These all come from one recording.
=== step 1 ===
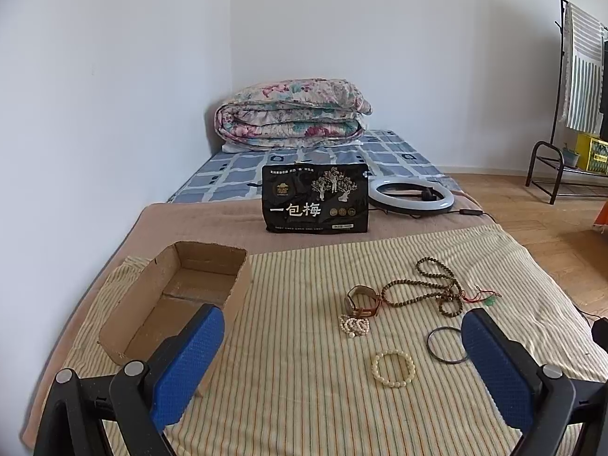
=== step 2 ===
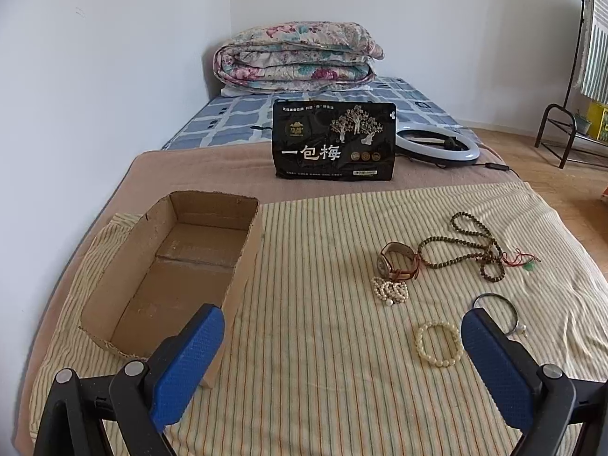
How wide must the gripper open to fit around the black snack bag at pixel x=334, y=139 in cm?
Around 15 centimeters, I'd say.
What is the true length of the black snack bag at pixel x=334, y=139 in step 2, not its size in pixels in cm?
That's around 24 centimeters.
